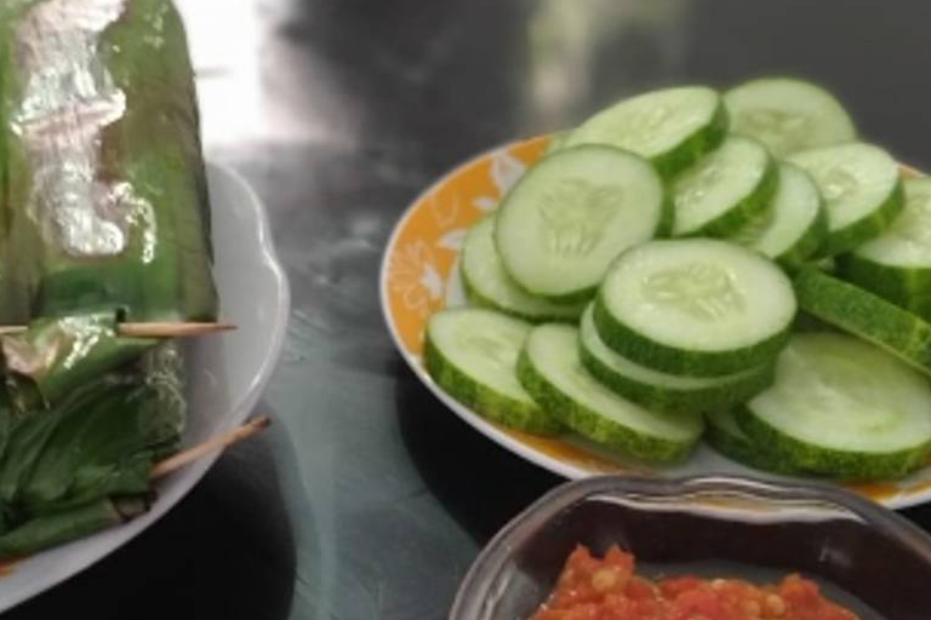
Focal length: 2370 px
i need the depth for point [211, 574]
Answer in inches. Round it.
Estimated at 20 inches.
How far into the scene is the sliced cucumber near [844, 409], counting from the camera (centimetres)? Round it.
51 centimetres from the camera.
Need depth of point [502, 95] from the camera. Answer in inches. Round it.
Around 26 inches.
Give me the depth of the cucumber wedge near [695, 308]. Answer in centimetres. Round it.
It's about 51 centimetres away.
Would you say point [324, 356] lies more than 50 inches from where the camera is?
No
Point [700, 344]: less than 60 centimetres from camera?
Yes
